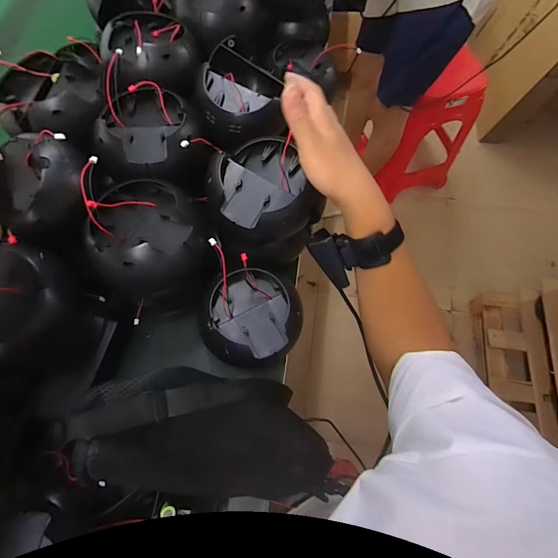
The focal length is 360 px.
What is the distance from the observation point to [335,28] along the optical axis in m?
1.608

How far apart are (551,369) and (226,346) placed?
1.004 meters

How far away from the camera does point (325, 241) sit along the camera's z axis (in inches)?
15.63

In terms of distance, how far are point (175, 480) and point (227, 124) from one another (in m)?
0.410

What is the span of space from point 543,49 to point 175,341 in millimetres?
1628

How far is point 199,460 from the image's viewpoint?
1.079ft

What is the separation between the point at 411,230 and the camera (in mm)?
1531

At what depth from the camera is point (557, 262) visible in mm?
1275

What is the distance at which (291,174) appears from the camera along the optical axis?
1.359ft

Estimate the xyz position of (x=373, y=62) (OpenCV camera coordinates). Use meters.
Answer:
(0.304, -0.697, 1.151)

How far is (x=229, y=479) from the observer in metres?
0.342

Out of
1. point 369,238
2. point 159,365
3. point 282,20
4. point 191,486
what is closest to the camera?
point 191,486

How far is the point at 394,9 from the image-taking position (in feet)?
2.748

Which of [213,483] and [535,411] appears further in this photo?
[535,411]

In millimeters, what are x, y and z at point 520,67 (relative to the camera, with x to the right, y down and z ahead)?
(933, -816, 1377)

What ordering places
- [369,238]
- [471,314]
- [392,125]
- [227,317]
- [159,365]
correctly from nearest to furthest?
1. [369,238]
2. [227,317]
3. [159,365]
4. [392,125]
5. [471,314]

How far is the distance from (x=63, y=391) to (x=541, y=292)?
119.0 cm

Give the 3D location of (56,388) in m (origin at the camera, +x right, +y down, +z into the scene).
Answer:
(-0.244, 0.120, 0.393)

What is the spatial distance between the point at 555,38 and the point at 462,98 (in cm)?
51.8

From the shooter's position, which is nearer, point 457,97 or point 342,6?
point 457,97

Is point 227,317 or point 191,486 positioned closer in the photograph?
point 191,486

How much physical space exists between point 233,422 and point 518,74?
5.556ft

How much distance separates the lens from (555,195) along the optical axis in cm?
137.4
